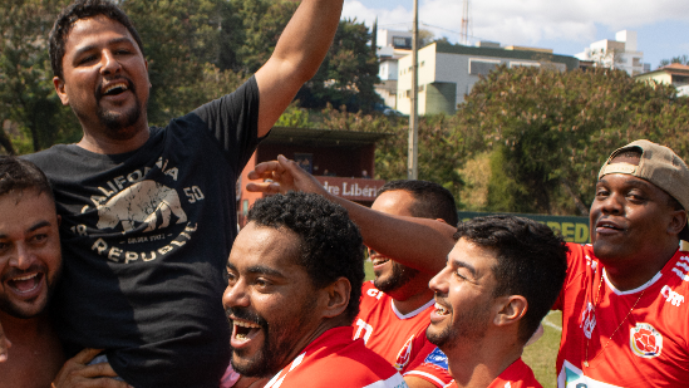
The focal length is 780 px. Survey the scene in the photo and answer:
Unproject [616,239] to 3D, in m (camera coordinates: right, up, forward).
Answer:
(1.03, -0.18, 3.18)

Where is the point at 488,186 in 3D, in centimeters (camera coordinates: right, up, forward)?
(961, 50, 5503)

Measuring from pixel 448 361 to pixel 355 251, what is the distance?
79 centimetres

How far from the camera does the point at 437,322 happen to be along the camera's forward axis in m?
2.70

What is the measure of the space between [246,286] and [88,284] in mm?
773

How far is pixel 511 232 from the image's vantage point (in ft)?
8.84

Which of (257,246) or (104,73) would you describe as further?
(104,73)

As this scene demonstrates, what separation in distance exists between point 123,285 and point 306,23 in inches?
49.3

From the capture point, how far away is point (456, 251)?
2.73 metres

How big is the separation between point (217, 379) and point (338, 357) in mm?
800

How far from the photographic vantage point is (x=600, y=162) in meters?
50.0

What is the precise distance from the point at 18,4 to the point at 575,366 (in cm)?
3995

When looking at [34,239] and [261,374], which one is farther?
[34,239]

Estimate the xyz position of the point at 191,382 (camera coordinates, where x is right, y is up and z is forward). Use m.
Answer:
(-0.51, -0.63, 2.53)

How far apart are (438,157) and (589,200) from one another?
980 centimetres

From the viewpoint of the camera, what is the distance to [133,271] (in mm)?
2585

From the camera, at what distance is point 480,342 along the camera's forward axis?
2.65m

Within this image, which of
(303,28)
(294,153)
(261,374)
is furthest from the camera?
(294,153)

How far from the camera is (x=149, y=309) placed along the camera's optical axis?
2.52 meters

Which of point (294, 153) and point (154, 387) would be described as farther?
point (294, 153)

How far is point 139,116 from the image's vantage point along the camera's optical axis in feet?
9.29

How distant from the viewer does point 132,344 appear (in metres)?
2.50

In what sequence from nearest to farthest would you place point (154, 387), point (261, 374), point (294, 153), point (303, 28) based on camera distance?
point (261, 374) < point (154, 387) < point (303, 28) < point (294, 153)
